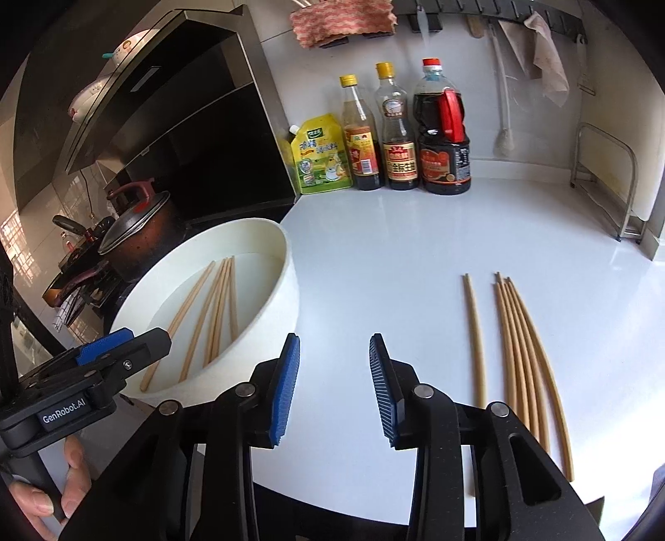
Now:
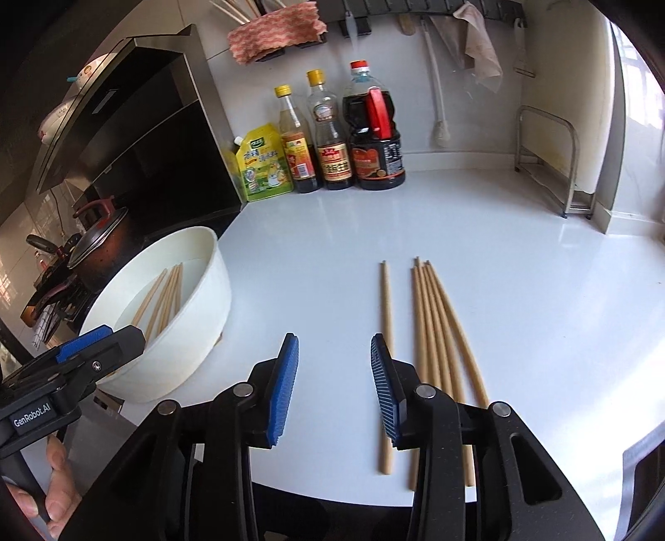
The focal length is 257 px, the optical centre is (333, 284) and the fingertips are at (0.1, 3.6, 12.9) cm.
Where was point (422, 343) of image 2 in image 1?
[511, 364]
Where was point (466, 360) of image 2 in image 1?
[548, 382]
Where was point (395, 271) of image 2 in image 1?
[478, 286]
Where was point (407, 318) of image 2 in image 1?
[495, 336]
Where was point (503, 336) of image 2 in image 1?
[576, 359]
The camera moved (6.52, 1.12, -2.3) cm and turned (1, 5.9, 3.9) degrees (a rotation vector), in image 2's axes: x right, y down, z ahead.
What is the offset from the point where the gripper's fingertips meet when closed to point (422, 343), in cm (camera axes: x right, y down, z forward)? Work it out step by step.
Same point in image 1: (511, 364)
Lens distortion: too large to triangulate
Estimated depth: about 22.1 cm
Right of the camera: about 8.2 cm
Down from the camera: about 5.5 cm
Offset = (right, down, depth) - fingertips = (8.2, 5.5, 22.1) - (0.1, 3.6, 12.9) = (8.1, 1.9, 9.2) cm
Would closing now pinch that exact spot? no
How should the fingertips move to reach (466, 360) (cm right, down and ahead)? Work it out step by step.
Same point in image 1: (548, 382)
Lens distortion: too large to triangulate
Estimated depth: about 20.0 cm
Right of the camera: about 11.8 cm
Down from the camera: about 6.8 cm
Offset = (right, down, depth) - fingertips = (11.8, 6.8, 20.0) - (0.1, 3.6, 12.9) = (11.7, 3.2, 7.1) cm
Would closing now pinch that exact spot? no
